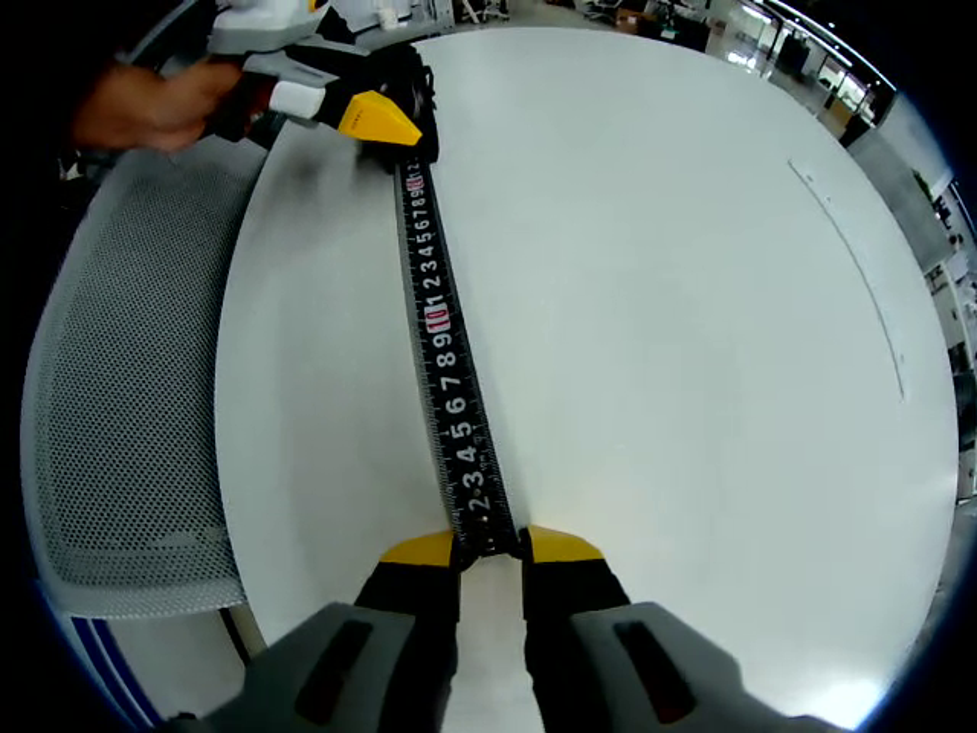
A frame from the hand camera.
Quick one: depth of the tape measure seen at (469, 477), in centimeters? Roughly 11.9 centimeters.
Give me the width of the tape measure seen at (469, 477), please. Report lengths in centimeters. roughly 2.3 centimeters
